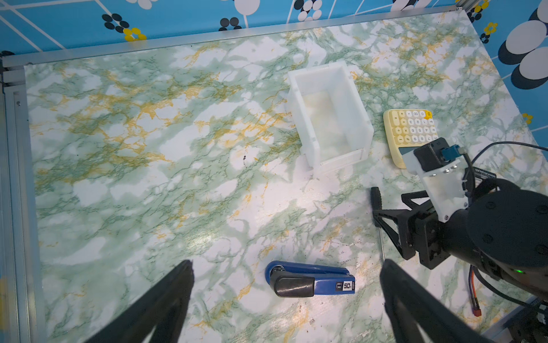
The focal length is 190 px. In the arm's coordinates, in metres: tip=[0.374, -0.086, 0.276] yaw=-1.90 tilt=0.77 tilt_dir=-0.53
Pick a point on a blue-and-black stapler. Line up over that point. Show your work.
Blue-and-black stapler: pixel (311, 280)
Where the gripper would land: (254, 233)
Gap right in the image ≈ 0.086 m
Gap up in the image ≈ -0.062 m
Image right, in the arm's axes = (cos(yaw), sin(yaw)) = (cos(-1.90), sin(-1.90)) = (-0.323, -0.946)
Image up, in the arm's axes = (-sin(yaw), cos(yaw)) = (0.946, -0.323)
Move = gap right × image right + gap up × image up = 0.086 × (-0.323, -0.946) + (-0.062) × (0.946, -0.323) = (-0.086, -0.061) m
Goal = tip + move = (0.374, -0.086) + (-0.086, -0.061) = (0.288, -0.147) m
Length of the move = √((-0.086)² + (-0.061)²) = 0.105 m
Lined up before moving (within 0.02 m)? 0.105 ≥ 0.02, so no
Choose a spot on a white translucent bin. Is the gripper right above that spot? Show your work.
White translucent bin: pixel (305, 119)
Where the gripper would land: (254, 233)
Gap right in the image ≈ 0.076 m
Gap up in the image ≈ 0.175 m
Image right, in the arm's axes = (cos(yaw), sin(yaw)) = (cos(-1.90), sin(-1.90)) = (-0.323, -0.946)
Image up, in the arm's axes = (-sin(yaw), cos(yaw)) = (0.946, -0.323)
Move = gap right × image right + gap up × image up = 0.076 × (-0.323, -0.946) + 0.175 × (0.946, -0.323) = (0.141, -0.128) m
Goal = tip + move = (0.374, -0.086) + (0.141, -0.128) = (0.515, -0.214) m
Length of the move = √(0.141² + (-0.128)²) = 0.190 m
Lined up (within 0.02 m)? 0.190 ≥ 0.02, so no
